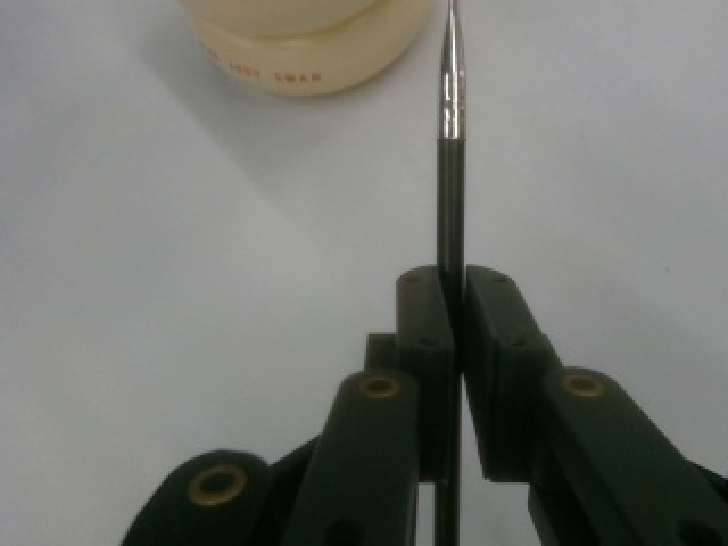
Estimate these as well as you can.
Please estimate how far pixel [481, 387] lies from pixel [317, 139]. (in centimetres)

15.2 centimetres or so.

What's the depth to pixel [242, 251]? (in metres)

Around 0.197 metres.

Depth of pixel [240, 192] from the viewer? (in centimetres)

It's 20.5 centimetres away.

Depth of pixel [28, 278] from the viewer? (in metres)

Roughly 0.210 metres.

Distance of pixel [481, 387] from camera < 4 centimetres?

No

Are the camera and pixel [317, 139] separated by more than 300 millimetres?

No

